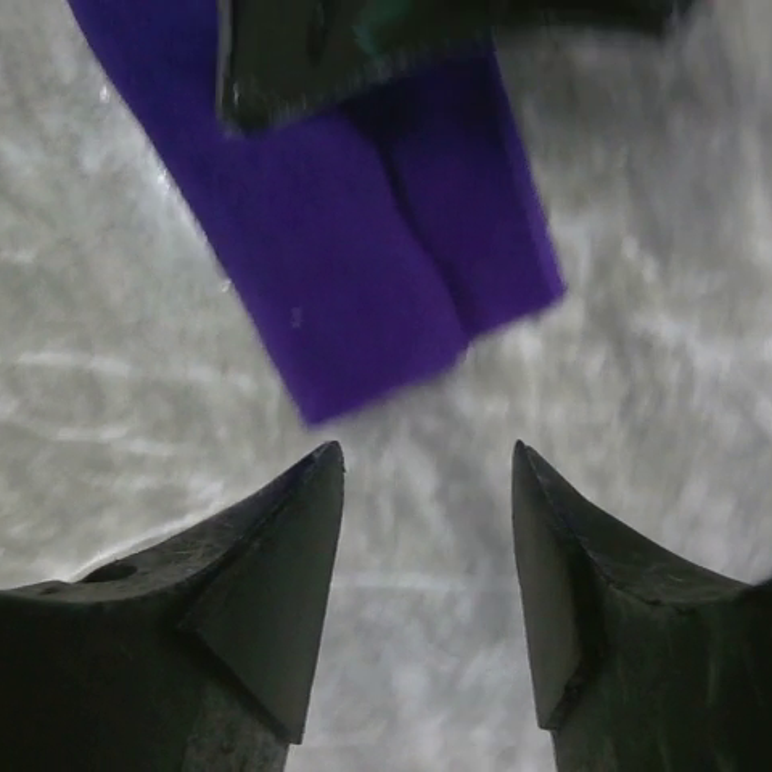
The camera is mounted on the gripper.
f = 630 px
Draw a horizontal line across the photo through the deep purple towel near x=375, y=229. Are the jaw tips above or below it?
below

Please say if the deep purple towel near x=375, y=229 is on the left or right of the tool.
left

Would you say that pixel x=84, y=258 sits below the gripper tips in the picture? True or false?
false

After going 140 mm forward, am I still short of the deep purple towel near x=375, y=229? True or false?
false

